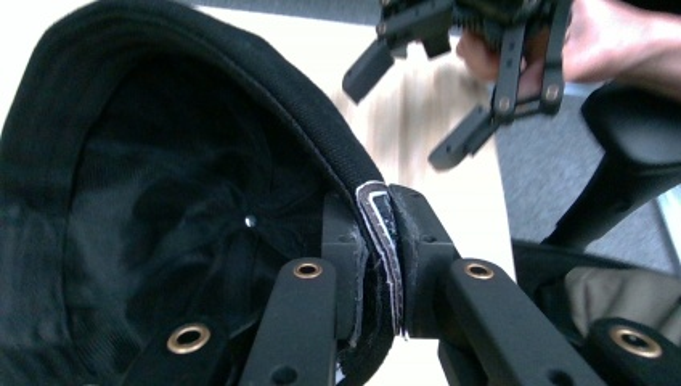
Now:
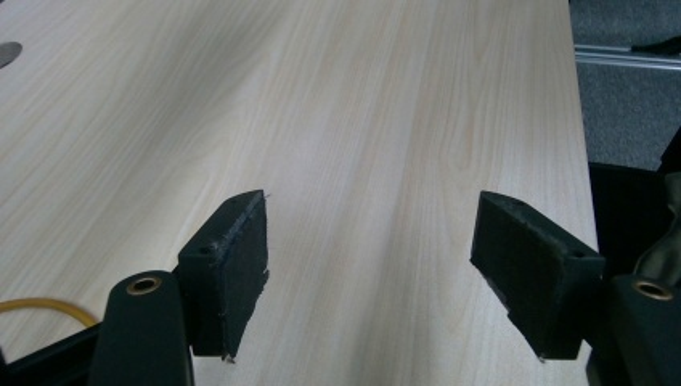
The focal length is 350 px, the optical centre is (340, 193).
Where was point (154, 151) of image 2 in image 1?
out of view
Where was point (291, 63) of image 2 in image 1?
hidden
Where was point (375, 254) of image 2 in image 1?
out of view
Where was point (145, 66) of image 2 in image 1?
out of view
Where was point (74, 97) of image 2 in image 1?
out of view
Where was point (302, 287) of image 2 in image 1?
out of view
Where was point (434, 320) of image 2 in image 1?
out of view
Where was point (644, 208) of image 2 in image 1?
[552, 297]
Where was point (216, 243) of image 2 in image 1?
on the gripper
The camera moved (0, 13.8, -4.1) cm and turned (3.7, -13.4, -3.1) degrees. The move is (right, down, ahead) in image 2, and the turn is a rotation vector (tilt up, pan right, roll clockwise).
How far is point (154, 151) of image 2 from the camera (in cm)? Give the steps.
In image 1: out of view, so can't triangulate
Estimated depth ≈ 24.8 cm
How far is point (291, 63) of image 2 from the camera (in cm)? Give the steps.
In image 1: hidden, so can't triangulate
Estimated depth ≈ 28.5 cm
